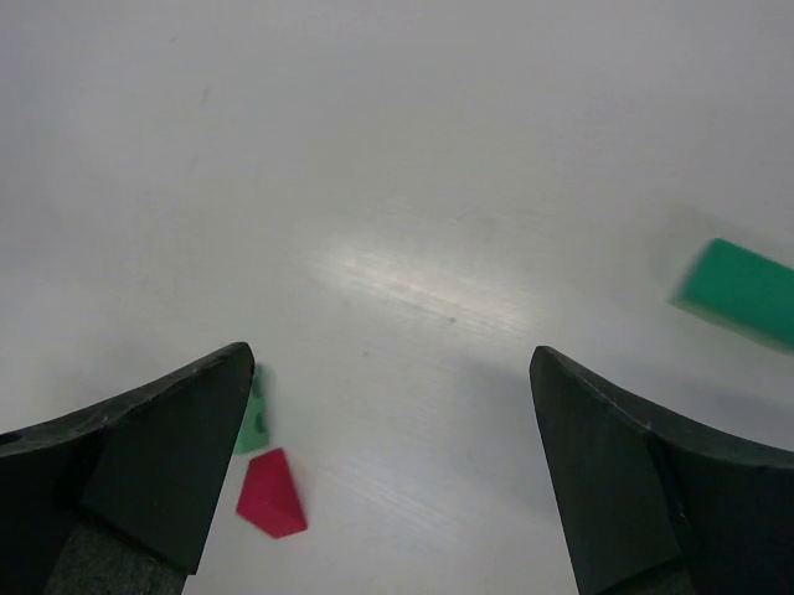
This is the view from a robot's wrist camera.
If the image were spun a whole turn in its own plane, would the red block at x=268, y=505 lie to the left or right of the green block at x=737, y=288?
left

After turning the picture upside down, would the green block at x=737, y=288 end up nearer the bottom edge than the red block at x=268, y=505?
yes

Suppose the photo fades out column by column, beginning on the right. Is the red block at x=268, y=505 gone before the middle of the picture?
no

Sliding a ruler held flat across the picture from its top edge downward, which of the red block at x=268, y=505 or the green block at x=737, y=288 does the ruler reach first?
the green block

